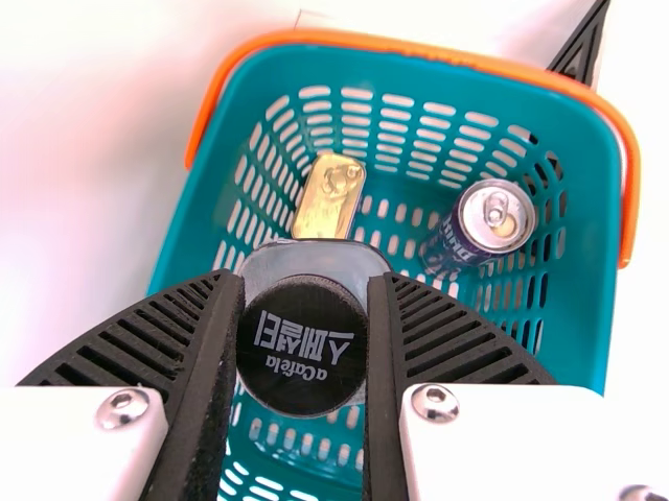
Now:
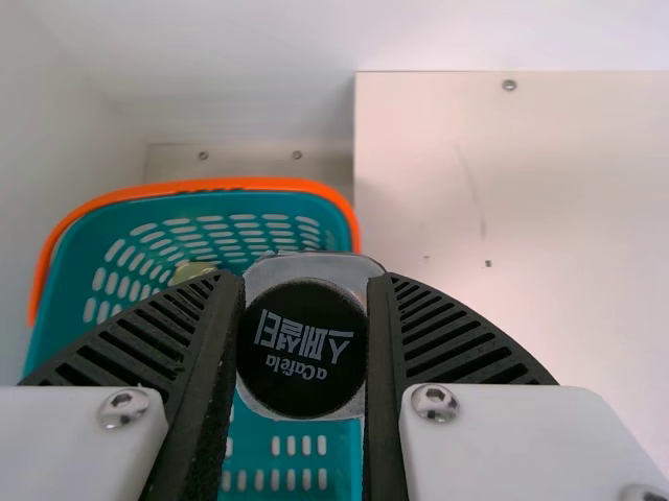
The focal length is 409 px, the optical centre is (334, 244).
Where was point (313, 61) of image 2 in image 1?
out of view
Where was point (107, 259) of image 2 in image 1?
[267, 115]
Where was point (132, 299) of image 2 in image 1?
[272, 175]
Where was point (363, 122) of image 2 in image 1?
[620, 28]
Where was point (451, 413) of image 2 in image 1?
on the gripper
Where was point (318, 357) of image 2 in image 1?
moved
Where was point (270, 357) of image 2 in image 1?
moved
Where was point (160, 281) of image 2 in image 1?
[297, 166]
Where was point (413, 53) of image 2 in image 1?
out of view
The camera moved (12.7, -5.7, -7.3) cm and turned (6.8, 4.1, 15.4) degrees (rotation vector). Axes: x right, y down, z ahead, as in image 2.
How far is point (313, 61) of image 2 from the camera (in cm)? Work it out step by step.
Match in image 1: out of view, so can't triangulate
Estimated depth: about 44.2 cm
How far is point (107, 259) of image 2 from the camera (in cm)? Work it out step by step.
Match in image 1: (267, 115)
Lens distortion: small
With the camera's turn undone = (267, 115) rotated by (-6.8, -4.1, -15.4) degrees = (214, 190)
Disparity in x = 214 - 107 = 107 px
Pixels from centre = 214 - 334 = -120 px
Depth = (focal length * move right - pixels from centre * move ahead) / disparity = (409 * 12.7 - (-120) * (-7.3)) / 107 = (5194.3 - 876) / 107 = 4318.3 / 107 = 40.4 cm
